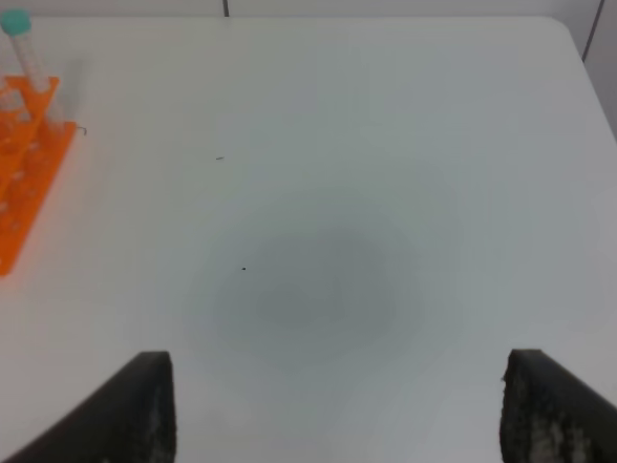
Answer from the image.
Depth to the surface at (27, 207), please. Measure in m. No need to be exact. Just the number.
0.49
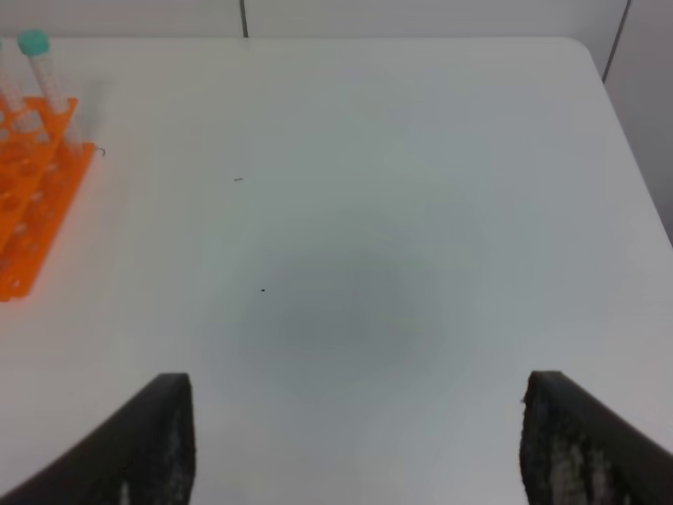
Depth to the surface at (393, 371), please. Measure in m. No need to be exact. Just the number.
0.42
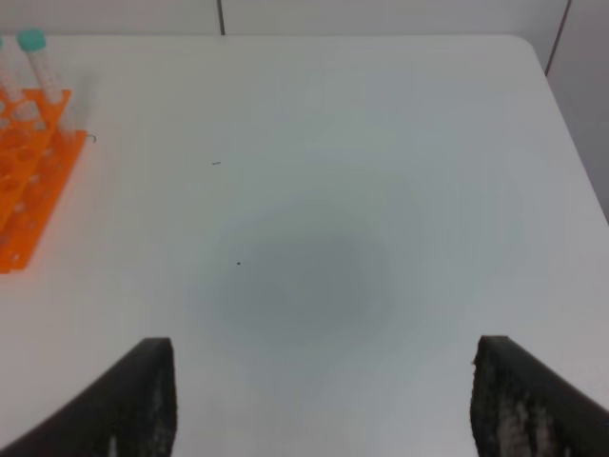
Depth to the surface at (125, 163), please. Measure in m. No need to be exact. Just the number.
0.54
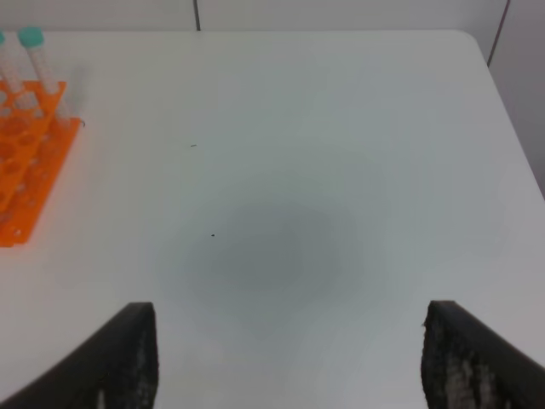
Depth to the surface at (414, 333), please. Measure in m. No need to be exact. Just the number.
0.41
